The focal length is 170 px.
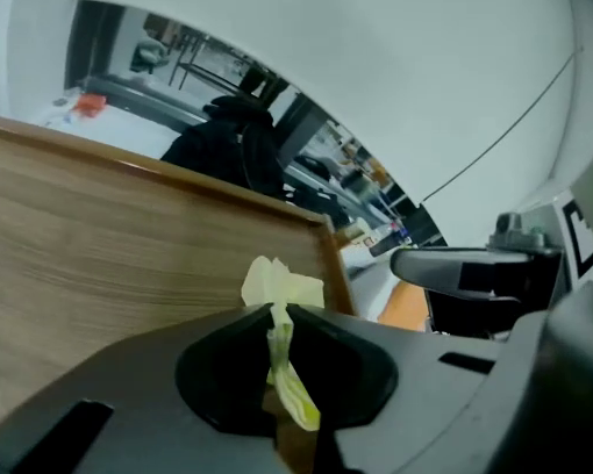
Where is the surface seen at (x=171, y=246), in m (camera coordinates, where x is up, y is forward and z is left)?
(-0.008, 0.100, 0.083)

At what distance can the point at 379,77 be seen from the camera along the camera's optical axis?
39.2 cm

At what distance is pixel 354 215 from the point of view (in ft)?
3.662

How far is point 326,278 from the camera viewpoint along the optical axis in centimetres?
18.8

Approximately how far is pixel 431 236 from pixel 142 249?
2.104 meters

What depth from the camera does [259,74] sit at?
101.3 cm

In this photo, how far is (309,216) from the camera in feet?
0.657

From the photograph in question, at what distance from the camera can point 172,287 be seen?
0.092 meters

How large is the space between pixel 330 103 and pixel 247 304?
0.586m

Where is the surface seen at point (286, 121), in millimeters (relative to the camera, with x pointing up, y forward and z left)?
(478, 637, 32)

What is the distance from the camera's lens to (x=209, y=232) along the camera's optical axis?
12.4 centimetres

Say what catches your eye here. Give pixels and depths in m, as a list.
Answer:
- yellow-green cloth (277, 284): 0.124 m

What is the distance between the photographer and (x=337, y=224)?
86.9 centimetres

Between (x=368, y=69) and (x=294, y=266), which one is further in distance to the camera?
(x=368, y=69)

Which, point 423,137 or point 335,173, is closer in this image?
point 423,137

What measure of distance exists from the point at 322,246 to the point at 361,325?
13.5cm

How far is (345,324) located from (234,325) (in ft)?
0.162

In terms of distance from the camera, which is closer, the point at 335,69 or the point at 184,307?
the point at 184,307
